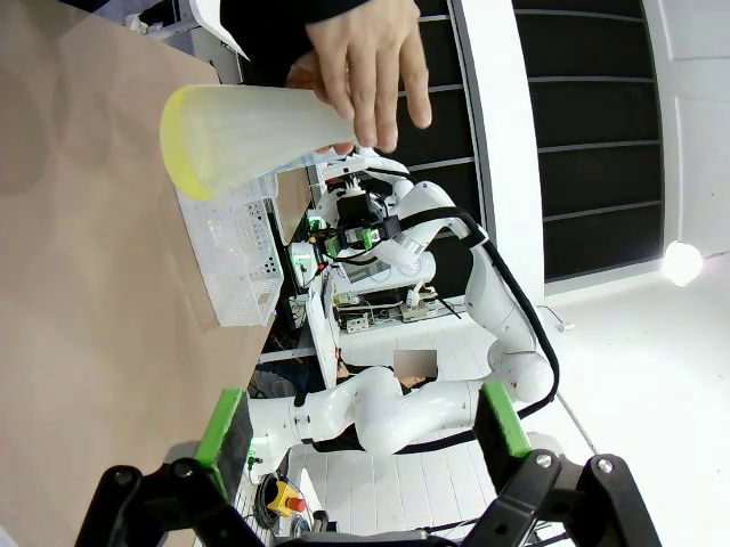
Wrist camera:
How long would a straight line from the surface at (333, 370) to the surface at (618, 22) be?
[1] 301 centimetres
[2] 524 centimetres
2
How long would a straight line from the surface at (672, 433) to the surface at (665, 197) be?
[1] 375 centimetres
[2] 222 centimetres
1
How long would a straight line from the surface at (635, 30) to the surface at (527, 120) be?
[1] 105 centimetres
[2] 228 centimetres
2
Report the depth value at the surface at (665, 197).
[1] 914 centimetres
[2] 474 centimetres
2
